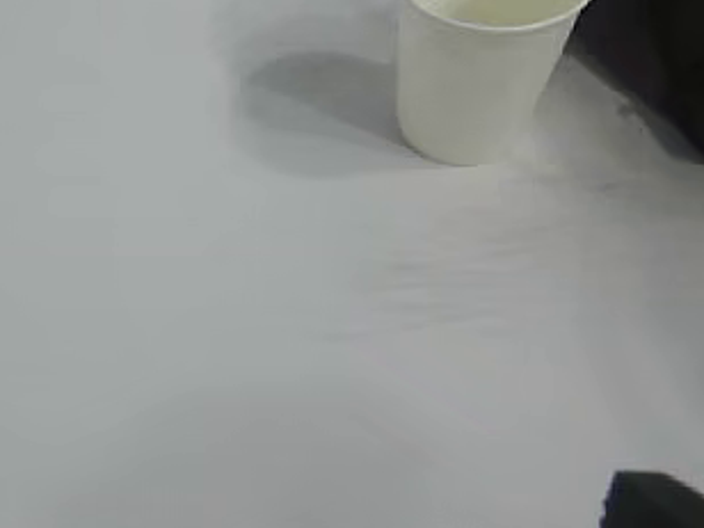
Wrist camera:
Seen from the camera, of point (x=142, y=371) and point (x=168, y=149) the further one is point (x=168, y=149).
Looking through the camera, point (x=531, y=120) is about 53 centimetres away.
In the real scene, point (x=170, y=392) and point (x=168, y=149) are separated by 12 centimetres, point to point.
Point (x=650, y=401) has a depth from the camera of 44 centimetres.
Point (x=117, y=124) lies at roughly 51 centimetres from the camera.
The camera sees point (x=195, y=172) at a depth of 50 centimetres.
